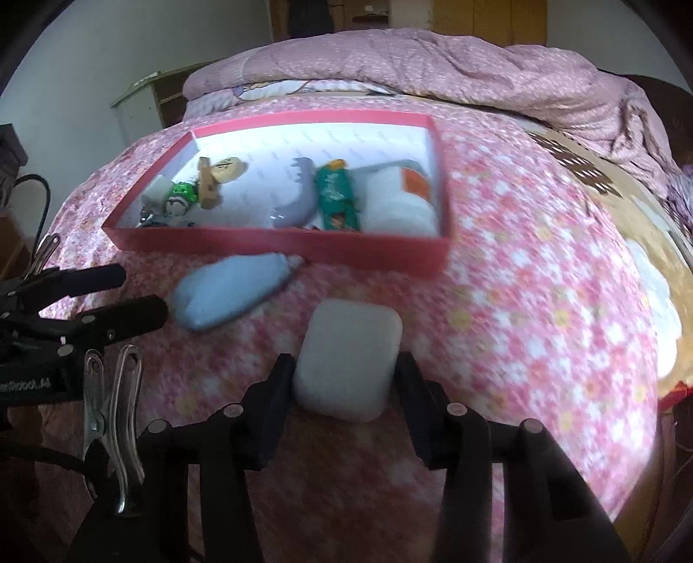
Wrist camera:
Between pixel (285, 119) and pixel (474, 118), the nearer to the camera turns out to be pixel (285, 119).
A string stretched from pixel (474, 118) to pixel (285, 119) would measure 34.4cm.
The camera is separated from pixel (539, 118) by 45.7cm.
Measured point to point, pixel (459, 273) and pixel (538, 292) are 5.4cm apart.
As far as I can tell, pixel (538, 292) is 13.4cm from the camera.
The camera is separated from pixel (219, 114) by 46.6cm.
Pixel (459, 273) lies at roughly 15.0cm from the camera.
Pixel (212, 391) is at a depth of 12.3cm.
